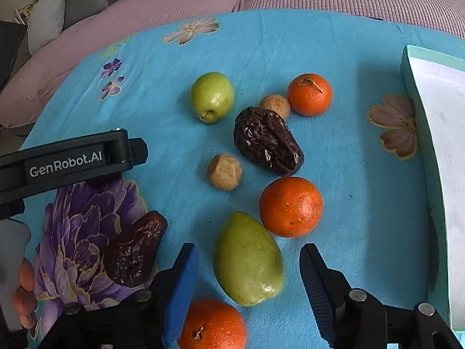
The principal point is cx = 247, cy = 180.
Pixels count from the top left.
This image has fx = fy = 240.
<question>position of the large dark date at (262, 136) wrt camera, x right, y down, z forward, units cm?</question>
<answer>(1.0, -3.2, 15.3)</answer>
